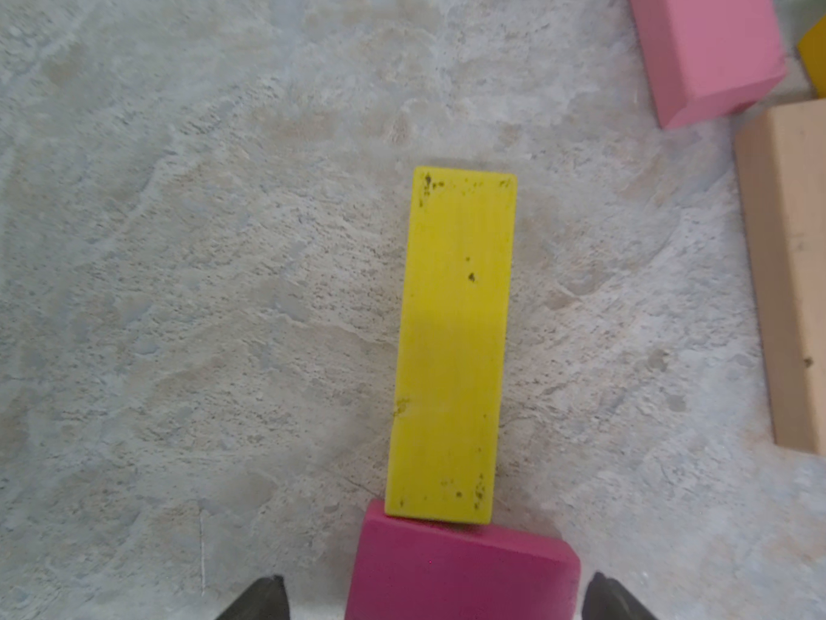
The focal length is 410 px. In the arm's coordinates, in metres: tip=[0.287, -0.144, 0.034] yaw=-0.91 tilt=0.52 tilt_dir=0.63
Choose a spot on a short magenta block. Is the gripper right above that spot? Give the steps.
Short magenta block: at (467, 588)
Spot straight below the gripper: (437, 582)
Offset right in the image: about 0.008 m
Offset up in the image: about -0.001 m
Image right, in the arm's axes = (cos(yaw), sin(yaw)) = (cos(-0.91), sin(-0.91)) = (0.614, -0.790)
Image up, in the arm's axes = (-sin(yaw), cos(yaw)) = (0.790, 0.614)
Move = offset right * image right + offset up * image up = 0.008 * (0.614, -0.790) + (-0.001) * (0.790, 0.614) = (0.004, -0.007) m
Goal = tip + move = (0.287, -0.144) + (0.004, -0.007) = (0.291, -0.151) m
Distance to move = sqrt(0.004^2 + (-0.007)^2) = 0.008 m
Lined up (within 0.02 m)? 0.008 < 0.02, so yes
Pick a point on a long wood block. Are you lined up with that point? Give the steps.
Long wood block: at (812, 172)
Spot straight below the gripper: (437, 582)
Offset right in the image: about 0.099 m
Offset up in the image: about 0.098 m
Image right, in the arm's axes = (cos(yaw), sin(yaw)) = (cos(-0.91), sin(-0.91)) = (0.614, -0.790)
Image up, in the arm's axes = (-sin(yaw), cos(yaw)) = (0.790, 0.614)
Move = offset right * image right + offset up * image up = 0.099 * (0.614, -0.790) + 0.098 * (0.790, 0.614) = (0.138, -0.018) m
Goal = tip + move = (0.287, -0.144) + (0.138, -0.018) = (0.425, -0.162) m
Distance to move = sqrt(0.138^2 + (-0.018)^2) = 0.139 m
Lined up (within 0.02 m)? 0.139 >= 0.02, so no
